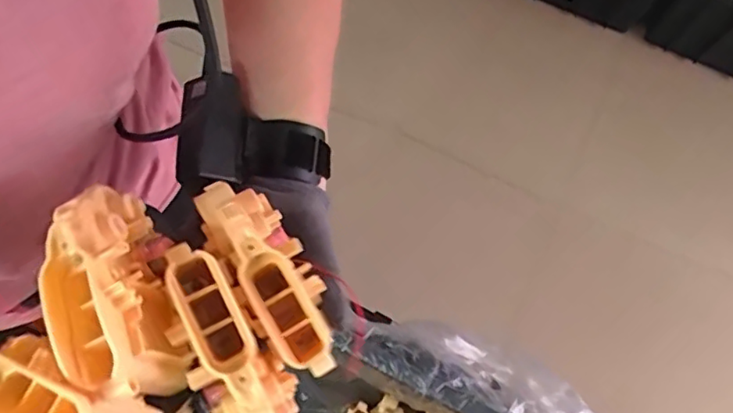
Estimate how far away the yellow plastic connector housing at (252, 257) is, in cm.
27.2
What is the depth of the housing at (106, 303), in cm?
24.9
